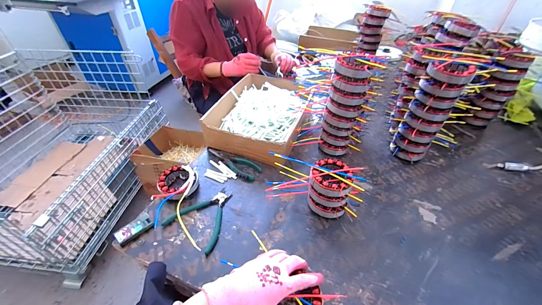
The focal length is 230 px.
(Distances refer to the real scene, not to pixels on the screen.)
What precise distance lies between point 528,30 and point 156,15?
2.133 meters

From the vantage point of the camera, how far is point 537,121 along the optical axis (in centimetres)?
77.4

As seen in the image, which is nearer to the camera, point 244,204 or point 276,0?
point 244,204

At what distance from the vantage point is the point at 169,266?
42.7 centimetres

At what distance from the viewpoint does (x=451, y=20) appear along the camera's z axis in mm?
656

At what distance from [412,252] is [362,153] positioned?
284 mm

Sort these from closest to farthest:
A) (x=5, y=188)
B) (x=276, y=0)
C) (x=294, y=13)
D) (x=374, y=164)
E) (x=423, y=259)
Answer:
1. (x=423, y=259)
2. (x=374, y=164)
3. (x=5, y=188)
4. (x=294, y=13)
5. (x=276, y=0)

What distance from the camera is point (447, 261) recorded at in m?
0.447

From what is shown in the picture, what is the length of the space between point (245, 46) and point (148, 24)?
3.645 ft

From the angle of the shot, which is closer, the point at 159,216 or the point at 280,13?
the point at 159,216

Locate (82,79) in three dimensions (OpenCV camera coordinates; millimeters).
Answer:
(-955, -372, 1186)

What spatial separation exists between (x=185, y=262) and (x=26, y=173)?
1322 mm

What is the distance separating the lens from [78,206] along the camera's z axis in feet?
2.717

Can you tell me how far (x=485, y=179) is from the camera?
23.43 inches

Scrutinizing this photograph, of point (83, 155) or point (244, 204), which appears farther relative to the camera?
point (83, 155)

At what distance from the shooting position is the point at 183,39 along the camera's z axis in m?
0.918

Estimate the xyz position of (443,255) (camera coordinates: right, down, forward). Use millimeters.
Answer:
(336, 200, 455)

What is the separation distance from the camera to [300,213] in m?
0.518

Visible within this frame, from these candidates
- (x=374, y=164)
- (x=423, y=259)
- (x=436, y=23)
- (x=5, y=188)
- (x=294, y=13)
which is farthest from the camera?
(x=294, y=13)

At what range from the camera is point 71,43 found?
1.652m

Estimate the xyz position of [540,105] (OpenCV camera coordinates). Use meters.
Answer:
(0.888, -0.153, 0.772)

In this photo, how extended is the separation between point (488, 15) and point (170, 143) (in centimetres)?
166.7

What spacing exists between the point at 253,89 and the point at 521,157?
0.789m
